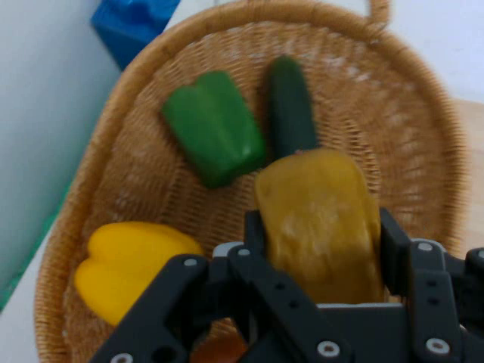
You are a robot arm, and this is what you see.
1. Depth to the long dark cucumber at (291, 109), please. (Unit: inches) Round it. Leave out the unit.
14
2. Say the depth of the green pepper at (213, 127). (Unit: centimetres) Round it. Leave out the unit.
35
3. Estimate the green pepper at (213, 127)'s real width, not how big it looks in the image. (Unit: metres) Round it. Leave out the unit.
0.06
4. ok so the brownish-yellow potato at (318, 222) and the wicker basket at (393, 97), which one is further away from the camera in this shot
wicker basket
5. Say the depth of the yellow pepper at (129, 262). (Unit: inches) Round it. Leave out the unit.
12
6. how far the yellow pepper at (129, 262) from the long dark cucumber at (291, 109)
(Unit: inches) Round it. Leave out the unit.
7
